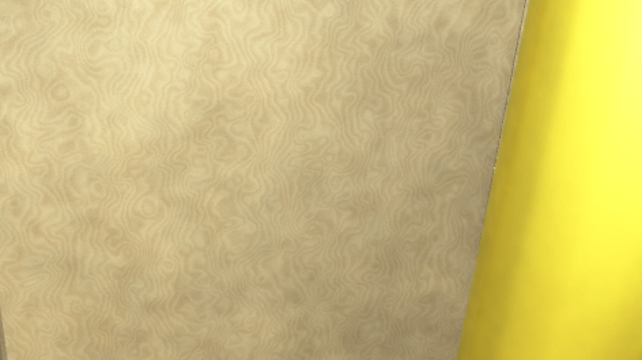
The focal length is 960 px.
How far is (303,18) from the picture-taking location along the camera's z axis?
51.3 cm

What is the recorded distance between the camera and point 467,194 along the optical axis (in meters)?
0.603

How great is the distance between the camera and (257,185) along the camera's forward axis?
556 millimetres

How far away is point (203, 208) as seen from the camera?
55.3cm

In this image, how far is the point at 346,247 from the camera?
1.959 ft

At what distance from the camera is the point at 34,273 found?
1.779 feet

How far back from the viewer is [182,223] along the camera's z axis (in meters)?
0.554

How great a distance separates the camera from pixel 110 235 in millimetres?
544

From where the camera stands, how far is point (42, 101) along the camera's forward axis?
494 millimetres
